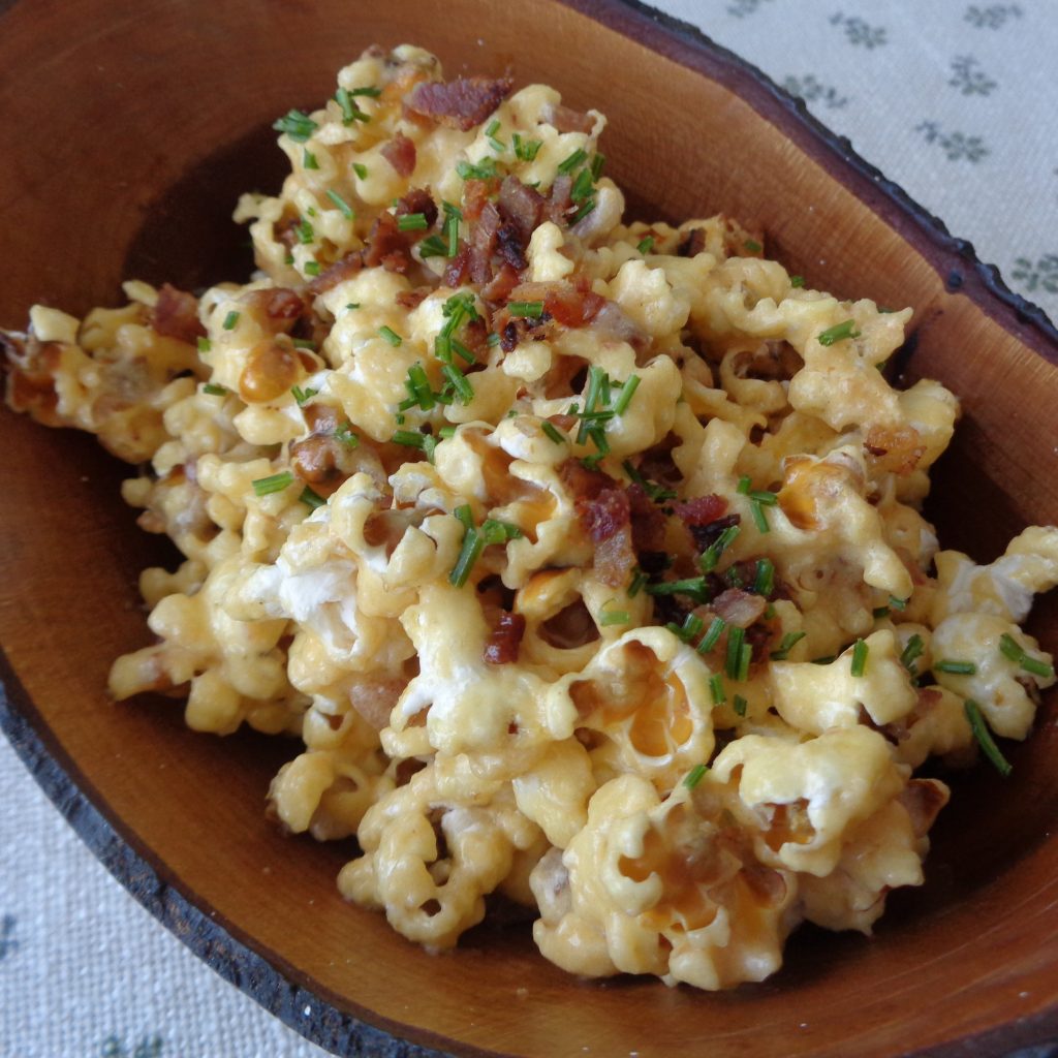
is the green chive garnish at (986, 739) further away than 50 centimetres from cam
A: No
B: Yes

A

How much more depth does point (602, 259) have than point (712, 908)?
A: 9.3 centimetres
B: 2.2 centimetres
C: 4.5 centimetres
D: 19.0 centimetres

C

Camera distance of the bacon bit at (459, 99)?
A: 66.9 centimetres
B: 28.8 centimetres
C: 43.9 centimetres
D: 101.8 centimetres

B

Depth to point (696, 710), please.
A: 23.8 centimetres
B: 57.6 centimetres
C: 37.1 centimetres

A

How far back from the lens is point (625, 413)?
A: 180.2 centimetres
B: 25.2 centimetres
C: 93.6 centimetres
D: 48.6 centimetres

B

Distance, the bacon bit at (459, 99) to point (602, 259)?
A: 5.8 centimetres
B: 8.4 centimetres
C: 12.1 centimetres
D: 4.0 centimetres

D

